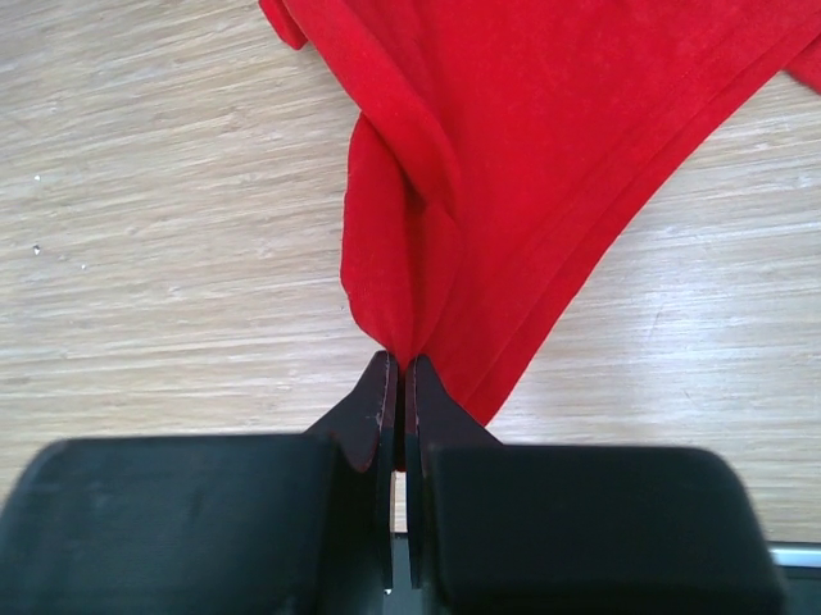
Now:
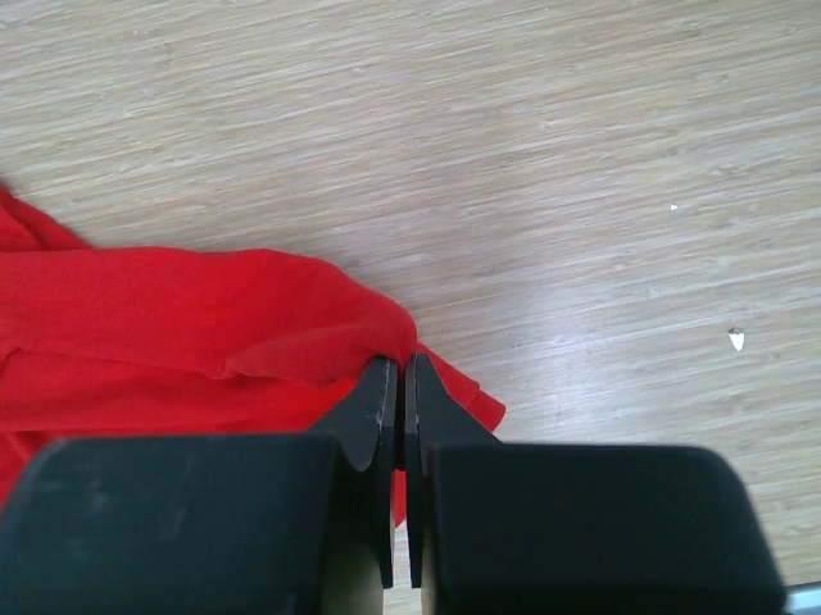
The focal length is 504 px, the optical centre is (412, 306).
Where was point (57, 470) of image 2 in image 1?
on the gripper
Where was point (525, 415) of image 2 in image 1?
[619, 312]
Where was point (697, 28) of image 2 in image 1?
out of view
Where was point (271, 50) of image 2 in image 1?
out of view
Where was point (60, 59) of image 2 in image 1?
out of view
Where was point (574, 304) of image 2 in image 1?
[695, 189]
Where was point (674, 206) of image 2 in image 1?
out of view
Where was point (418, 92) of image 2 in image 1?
out of view
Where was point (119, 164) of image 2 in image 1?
[218, 23]
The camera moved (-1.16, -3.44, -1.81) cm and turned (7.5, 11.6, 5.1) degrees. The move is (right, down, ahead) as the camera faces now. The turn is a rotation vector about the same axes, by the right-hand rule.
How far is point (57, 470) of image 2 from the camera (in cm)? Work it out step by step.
In image 1: it moves with the camera, so can't triangulate
Estimated depth ≈ 3.4 cm
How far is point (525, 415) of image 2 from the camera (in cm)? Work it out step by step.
In image 1: (619, 312)
Lens distortion: small
With the camera's turn undone = (619, 312) rotated by (-7.5, -11.6, -5.1) degrees = (511, 363)
Parallax in y = 363 - 415 = -52 px
Pixels from centre = 363 - 306 = 57 px
Depth = (focal length * move down - pixels from centre * move ahead) / parallax = (504 * (-3.44) - 57 * (-1.81)) / (-52) = (-1733.76 - (-103.17)) / (-52) = -1630.59 / (-52) = 31.4 cm
